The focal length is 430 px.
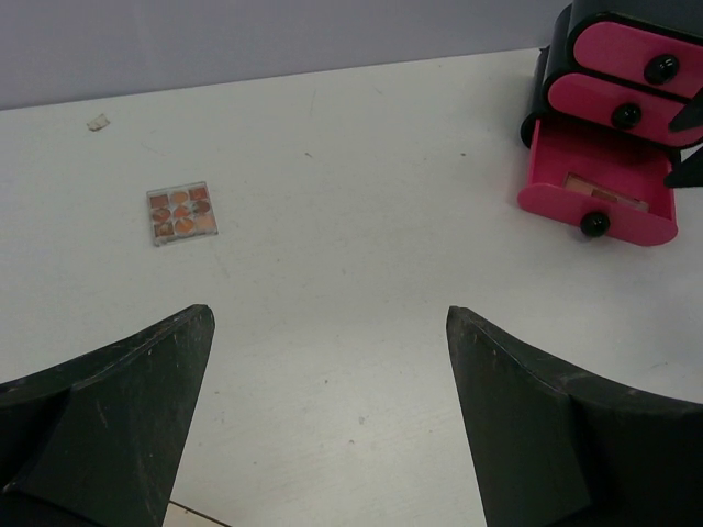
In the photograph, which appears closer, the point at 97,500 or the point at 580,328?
the point at 97,500

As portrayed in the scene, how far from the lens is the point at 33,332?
38.1 centimetres

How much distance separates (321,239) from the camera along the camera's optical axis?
1.540 ft

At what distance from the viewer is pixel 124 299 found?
408 millimetres

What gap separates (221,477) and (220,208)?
0.28m

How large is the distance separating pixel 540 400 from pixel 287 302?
35.8cm

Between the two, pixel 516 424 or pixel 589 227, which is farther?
pixel 589 227

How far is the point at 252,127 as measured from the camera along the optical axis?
1.838 ft

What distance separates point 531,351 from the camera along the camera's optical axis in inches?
3.89

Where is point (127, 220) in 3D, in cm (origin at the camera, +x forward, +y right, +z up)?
(45.9, -23.0, 5.1)

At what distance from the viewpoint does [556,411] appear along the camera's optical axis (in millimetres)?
71

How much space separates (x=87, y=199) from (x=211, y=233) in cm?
14.6

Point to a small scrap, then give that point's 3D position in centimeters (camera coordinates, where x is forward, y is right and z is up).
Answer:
[98,122], at (54.0, -31.0, 18.4)

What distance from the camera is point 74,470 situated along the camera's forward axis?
76 mm

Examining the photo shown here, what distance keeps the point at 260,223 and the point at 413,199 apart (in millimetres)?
182

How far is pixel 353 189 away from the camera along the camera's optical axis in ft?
1.69

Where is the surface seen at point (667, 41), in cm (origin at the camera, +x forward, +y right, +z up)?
(43.6, 33.1, 23.1)

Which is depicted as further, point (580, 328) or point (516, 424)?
point (580, 328)
